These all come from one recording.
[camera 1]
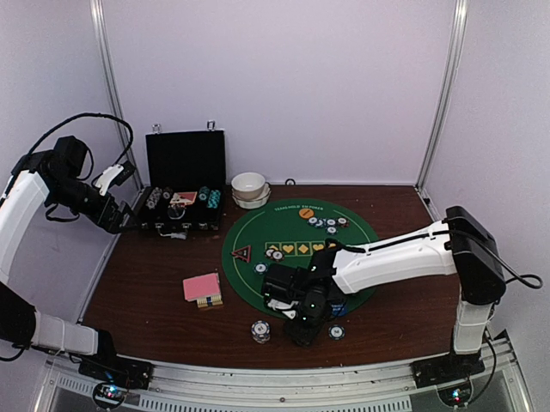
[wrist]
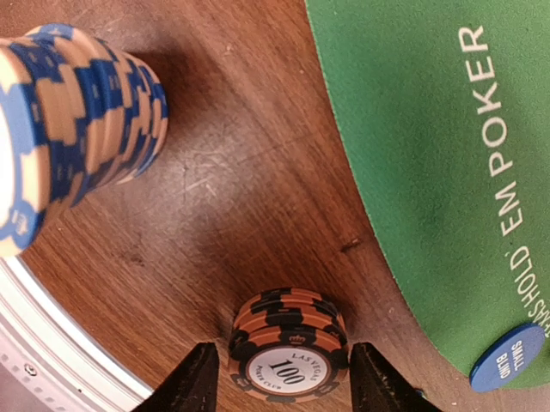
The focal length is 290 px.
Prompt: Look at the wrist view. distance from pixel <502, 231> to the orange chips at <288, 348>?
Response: around 83 millimeters

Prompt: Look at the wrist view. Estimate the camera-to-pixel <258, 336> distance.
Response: around 79 millimeters

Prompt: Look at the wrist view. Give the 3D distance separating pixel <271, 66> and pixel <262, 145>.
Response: around 21 millimeters

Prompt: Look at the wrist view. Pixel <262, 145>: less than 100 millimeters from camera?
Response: yes

